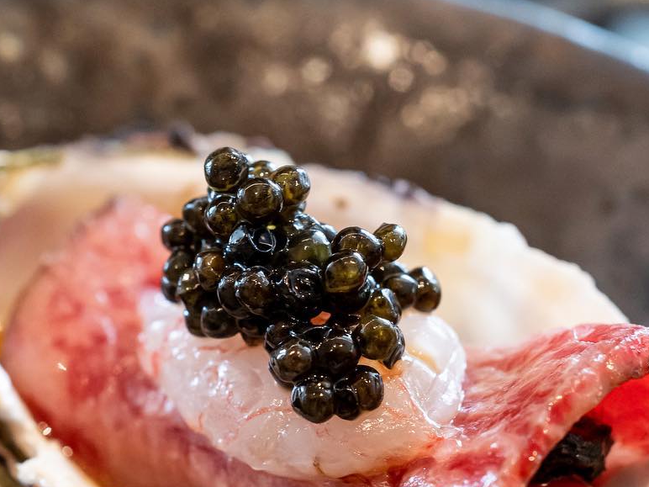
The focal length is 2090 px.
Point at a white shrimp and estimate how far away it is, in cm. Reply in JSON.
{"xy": [267, 413], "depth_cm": 23.6}
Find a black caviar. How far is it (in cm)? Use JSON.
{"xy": [292, 283], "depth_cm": 22.6}
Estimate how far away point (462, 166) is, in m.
0.305
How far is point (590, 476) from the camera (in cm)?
23.6
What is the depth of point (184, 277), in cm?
23.5
